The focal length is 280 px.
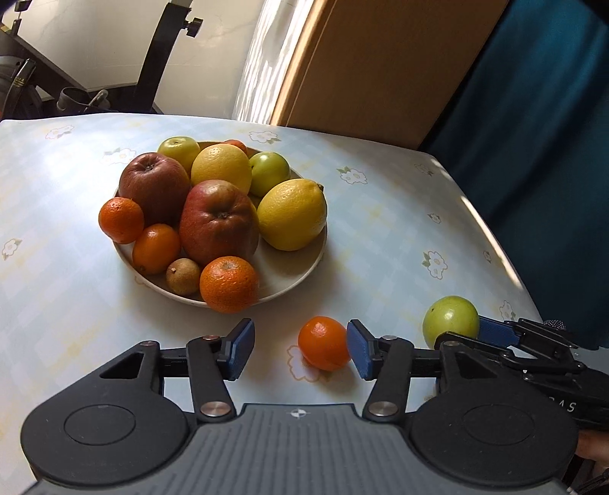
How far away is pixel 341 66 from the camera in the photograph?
379 millimetres

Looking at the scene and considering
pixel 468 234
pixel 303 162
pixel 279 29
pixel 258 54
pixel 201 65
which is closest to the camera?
pixel 303 162

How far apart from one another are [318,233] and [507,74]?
1.778 feet

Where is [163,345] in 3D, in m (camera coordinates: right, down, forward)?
(-0.098, 0.063, 0.179)

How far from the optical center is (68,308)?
16.2 cm

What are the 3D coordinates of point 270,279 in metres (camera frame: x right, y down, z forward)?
(-0.025, 0.019, 0.237)

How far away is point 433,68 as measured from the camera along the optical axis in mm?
398

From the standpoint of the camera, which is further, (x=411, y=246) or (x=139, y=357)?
(x=411, y=246)

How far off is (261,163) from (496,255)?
41.5 centimetres

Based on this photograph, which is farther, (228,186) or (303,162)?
(303,162)

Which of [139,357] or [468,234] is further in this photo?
[468,234]

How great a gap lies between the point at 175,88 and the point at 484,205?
3.436 feet

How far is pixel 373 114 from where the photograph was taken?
18.61 inches

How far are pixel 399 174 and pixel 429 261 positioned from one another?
183 millimetres

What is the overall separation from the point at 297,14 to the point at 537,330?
619mm

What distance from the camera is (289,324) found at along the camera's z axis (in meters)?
0.22

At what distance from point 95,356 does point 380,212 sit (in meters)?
0.34

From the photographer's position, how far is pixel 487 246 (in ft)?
1.35

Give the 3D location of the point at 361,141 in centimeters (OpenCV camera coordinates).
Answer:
(11.1, -21.0, 47.7)

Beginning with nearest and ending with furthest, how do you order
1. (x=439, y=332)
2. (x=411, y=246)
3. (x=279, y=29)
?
(x=439, y=332)
(x=411, y=246)
(x=279, y=29)

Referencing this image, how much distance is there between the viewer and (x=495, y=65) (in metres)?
0.37

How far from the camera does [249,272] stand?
0.17 metres

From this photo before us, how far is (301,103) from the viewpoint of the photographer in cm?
43.0
